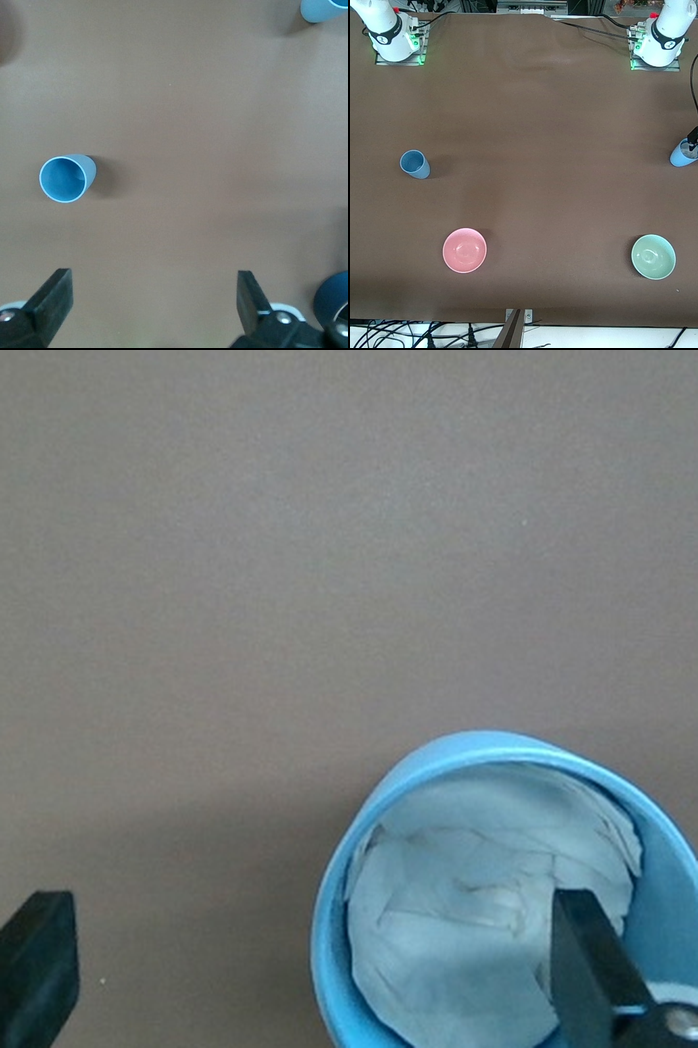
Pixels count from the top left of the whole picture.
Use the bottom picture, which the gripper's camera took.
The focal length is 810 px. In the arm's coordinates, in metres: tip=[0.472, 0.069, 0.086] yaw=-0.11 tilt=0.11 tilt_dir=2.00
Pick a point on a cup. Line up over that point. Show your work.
Cup: at (517, 917)
Spot straight below the gripper: (316, 908)
Gap right in the picture ≈ 0.042 m
Gap up in the picture ≈ -0.010 m
Picture right, in the arm's axes = (cos(yaw), sin(yaw)) = (cos(-0.11), sin(-0.11)) = (0.994, -0.110)
Picture up, in the arm's axes = (-sin(yaw), cos(yaw)) = (0.110, 0.994)
Move = gap right * picture right + gap up * picture up = 0.042 * (0.994, -0.110) + (-0.010) * (0.110, 0.994) = (0.041, -0.015) m
New position = tip + move = (0.472, 0.069) + (0.041, -0.015) = (0.513, 0.054) m
Length of the move = sqrt(0.041^2 + (-0.015)^2) = 0.044 m
Lined up before the move (within 0.02 m)? 0.044 >= 0.02, so no
